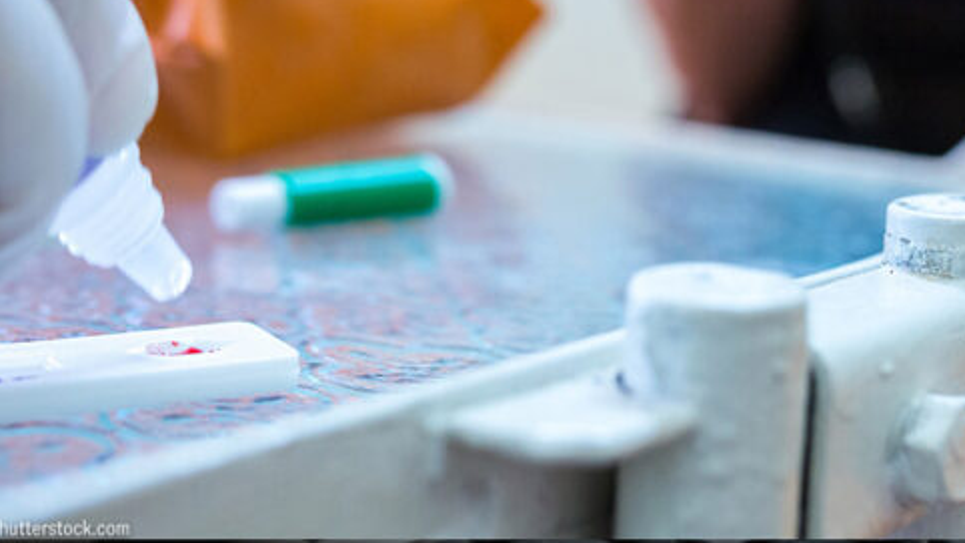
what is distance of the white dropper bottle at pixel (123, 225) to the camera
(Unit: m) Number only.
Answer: 0.381
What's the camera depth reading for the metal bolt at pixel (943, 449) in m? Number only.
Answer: 0.342
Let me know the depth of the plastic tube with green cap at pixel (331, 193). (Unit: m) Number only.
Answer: 0.495
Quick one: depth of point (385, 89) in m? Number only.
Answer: 0.590
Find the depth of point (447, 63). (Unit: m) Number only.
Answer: 0.608
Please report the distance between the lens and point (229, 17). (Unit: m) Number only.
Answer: 0.532
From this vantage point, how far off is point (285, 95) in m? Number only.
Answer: 0.553
